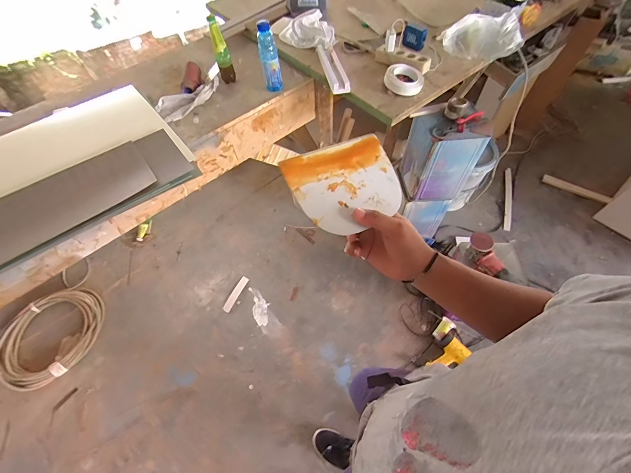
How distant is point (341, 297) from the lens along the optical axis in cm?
153.7

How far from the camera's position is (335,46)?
3.677 feet

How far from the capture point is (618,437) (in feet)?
0.539

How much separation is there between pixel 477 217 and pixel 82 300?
2222mm

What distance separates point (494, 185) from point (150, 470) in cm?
229.2

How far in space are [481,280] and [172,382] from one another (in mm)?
1399

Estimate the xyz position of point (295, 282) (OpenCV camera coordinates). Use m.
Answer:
(-0.108, 0.256, 1.657)

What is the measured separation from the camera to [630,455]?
0.152 m

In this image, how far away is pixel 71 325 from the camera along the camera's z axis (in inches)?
58.29

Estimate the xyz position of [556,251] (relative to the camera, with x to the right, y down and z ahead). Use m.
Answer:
(1.363, 0.084, 1.693)

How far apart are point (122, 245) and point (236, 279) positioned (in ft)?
2.401

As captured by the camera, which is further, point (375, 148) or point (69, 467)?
point (69, 467)

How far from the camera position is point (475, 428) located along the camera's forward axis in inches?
9.22

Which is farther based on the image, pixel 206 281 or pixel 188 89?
pixel 206 281

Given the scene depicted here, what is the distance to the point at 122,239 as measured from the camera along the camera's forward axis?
5.727ft

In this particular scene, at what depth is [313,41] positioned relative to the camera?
1.190 metres

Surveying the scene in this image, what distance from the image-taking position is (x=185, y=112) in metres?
1.061

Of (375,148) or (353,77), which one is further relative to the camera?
(353,77)

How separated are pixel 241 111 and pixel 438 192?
35.77 inches

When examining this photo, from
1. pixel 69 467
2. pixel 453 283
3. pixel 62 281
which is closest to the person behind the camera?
pixel 453 283

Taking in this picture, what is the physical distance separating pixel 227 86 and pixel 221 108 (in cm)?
12.1

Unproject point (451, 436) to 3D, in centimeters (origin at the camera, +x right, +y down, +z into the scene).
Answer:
(11.4, 16.8, 25.1)

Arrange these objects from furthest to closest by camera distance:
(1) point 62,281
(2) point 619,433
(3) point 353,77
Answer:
(1) point 62,281 > (3) point 353,77 > (2) point 619,433
